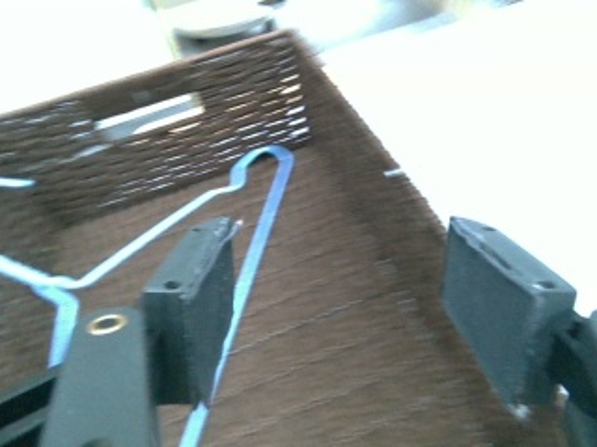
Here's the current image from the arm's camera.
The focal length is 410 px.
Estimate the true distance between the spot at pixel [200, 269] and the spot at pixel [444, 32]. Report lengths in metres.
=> They're about 0.544m apart.
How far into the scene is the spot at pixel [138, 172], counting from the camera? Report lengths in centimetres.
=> 36.4cm from the camera.
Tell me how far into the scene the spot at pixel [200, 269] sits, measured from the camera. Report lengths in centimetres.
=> The spot at pixel [200, 269] sits about 8.0cm away.
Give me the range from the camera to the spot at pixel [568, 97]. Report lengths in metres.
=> I'd say 0.403m.
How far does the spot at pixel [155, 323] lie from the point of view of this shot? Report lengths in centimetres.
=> Approximately 7.2cm.
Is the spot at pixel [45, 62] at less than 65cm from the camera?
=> no
